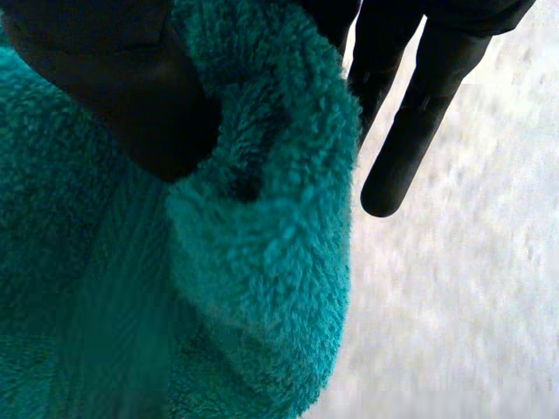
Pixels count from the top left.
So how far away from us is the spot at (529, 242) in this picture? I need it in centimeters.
56.3 cm
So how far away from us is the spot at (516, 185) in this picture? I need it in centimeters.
57.4 cm
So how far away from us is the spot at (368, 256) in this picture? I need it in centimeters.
50.5 cm
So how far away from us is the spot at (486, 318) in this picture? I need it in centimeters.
52.9 cm
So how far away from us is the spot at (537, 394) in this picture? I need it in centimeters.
52.8 cm
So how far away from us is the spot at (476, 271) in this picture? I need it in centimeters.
53.6 cm
